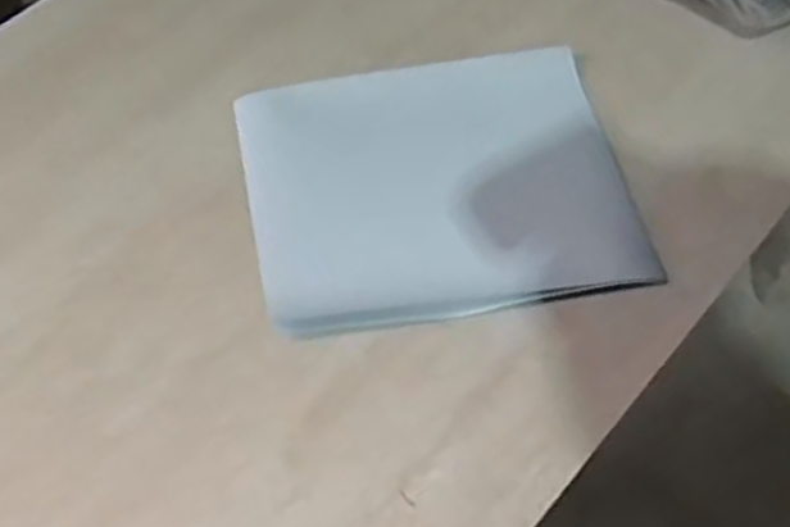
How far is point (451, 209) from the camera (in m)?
0.641
